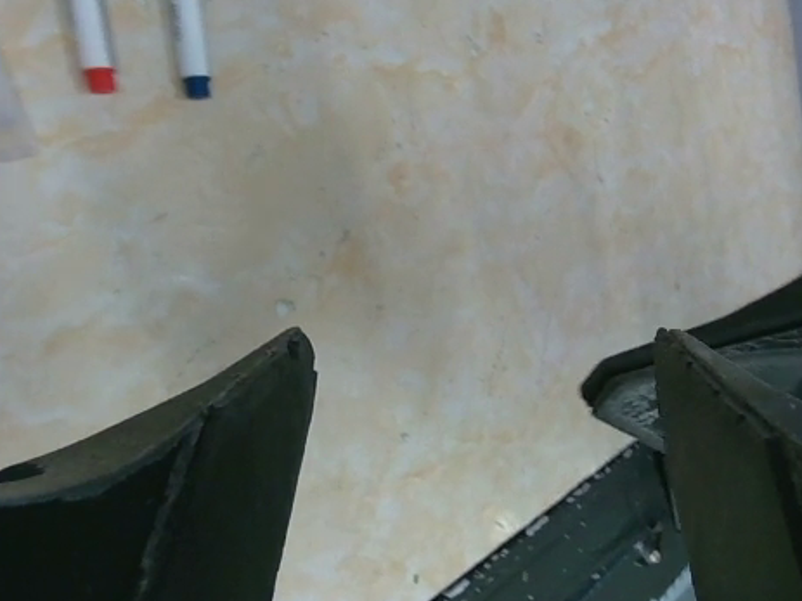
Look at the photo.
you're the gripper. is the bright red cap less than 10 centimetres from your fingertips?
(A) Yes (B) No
(B) No
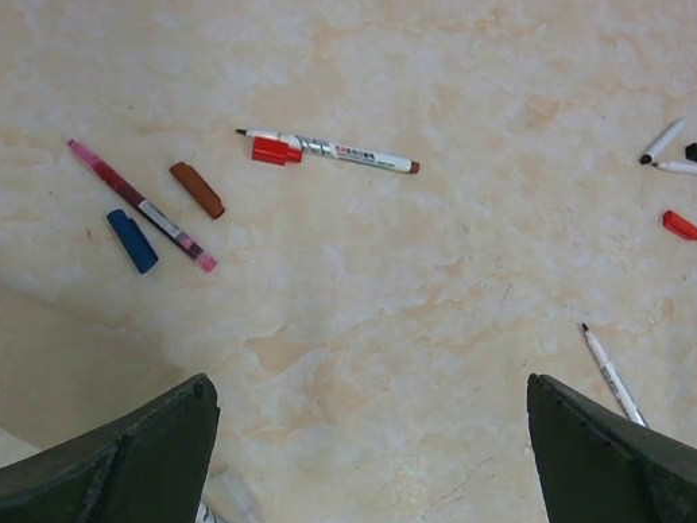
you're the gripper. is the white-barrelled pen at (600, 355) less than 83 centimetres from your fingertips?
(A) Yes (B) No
(A) Yes
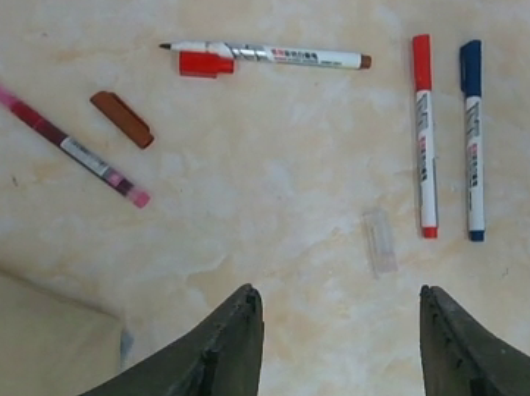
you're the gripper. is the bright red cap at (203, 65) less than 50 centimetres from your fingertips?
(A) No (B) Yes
(B) Yes
